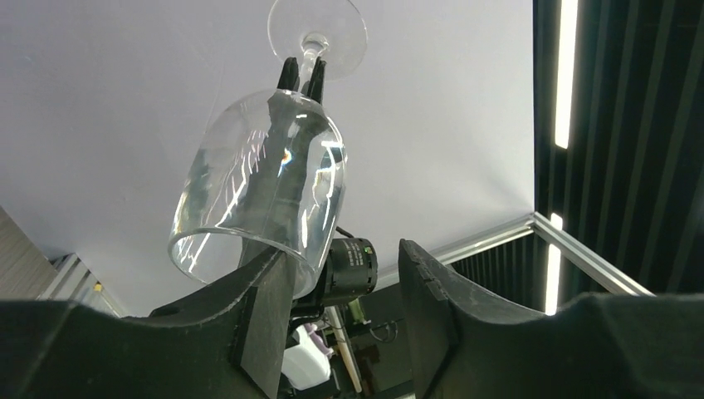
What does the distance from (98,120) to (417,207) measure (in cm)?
59.5

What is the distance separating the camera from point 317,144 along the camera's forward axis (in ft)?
0.506

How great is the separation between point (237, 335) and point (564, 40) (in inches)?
99.46

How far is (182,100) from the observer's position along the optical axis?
0.569m

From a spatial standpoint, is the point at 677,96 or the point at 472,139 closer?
the point at 472,139

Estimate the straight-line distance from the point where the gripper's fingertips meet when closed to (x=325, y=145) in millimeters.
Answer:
44

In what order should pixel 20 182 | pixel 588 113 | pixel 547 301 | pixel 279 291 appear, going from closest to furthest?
pixel 279 291 < pixel 20 182 < pixel 588 113 < pixel 547 301

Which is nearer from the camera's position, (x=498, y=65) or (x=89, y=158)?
(x=89, y=158)

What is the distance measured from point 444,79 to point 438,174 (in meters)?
0.192

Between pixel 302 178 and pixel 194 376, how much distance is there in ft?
0.314

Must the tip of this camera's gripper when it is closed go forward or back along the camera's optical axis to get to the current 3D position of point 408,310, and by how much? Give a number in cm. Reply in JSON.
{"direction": "back", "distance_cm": 2.9}

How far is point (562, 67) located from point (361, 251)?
7.665 ft

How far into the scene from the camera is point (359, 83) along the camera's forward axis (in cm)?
61.9

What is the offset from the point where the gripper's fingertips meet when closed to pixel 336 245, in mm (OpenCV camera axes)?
(-11, 23, 179)

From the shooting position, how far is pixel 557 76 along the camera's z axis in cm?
217.5

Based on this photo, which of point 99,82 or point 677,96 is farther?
point 677,96

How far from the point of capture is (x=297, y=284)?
153 millimetres

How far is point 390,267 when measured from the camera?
82.6cm

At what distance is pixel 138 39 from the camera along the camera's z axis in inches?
20.41

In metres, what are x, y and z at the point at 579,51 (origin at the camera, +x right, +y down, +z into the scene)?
(1.261, -0.823, 1.971)

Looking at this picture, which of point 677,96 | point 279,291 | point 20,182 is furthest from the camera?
point 677,96

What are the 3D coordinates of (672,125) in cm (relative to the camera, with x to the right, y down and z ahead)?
(147.1, -34.5, 162.6)

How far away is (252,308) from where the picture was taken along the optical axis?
0.275 feet

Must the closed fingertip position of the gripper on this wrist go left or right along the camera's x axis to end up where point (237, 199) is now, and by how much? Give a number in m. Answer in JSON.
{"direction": "left", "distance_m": 0.040}

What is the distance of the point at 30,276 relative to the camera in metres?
0.535

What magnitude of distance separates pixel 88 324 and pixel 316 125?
131mm

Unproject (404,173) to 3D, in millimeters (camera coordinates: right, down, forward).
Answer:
(106, -54, 723)
